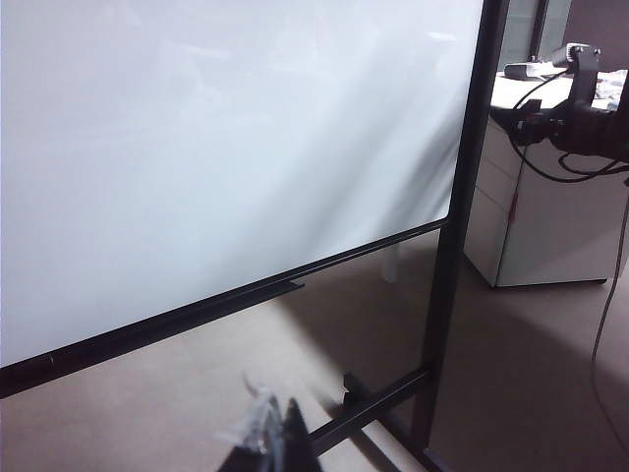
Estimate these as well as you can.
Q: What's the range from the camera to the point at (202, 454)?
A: 45.8 in
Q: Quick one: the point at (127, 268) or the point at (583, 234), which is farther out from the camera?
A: The point at (583, 234)
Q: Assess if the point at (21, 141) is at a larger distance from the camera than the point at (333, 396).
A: No
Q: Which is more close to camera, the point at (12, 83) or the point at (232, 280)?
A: The point at (12, 83)
